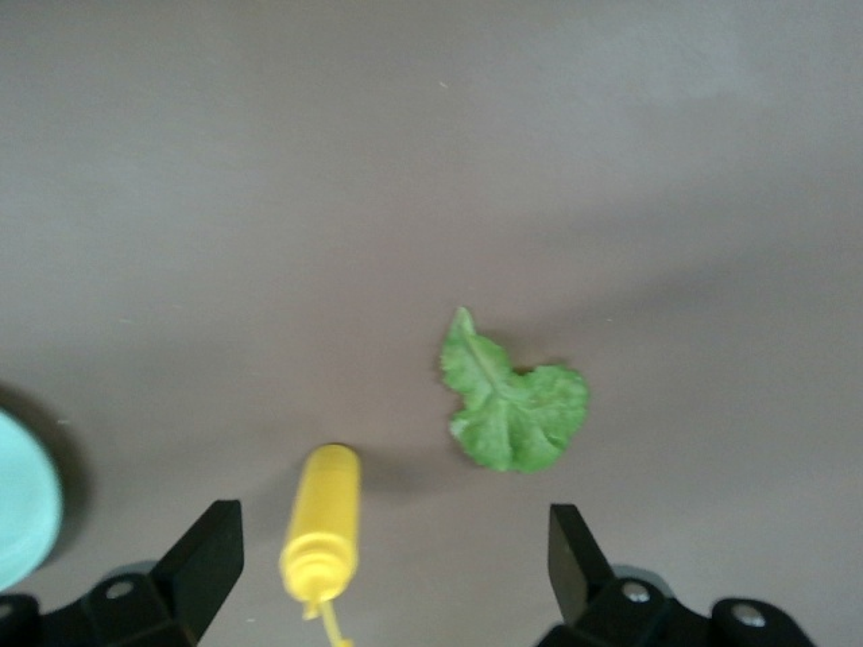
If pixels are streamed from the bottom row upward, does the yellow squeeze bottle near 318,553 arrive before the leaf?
yes

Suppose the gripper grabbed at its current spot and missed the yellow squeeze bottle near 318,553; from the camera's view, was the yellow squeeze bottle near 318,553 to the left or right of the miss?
left

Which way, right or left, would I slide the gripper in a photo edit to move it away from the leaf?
left

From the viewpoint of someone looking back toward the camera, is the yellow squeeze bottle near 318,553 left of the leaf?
no

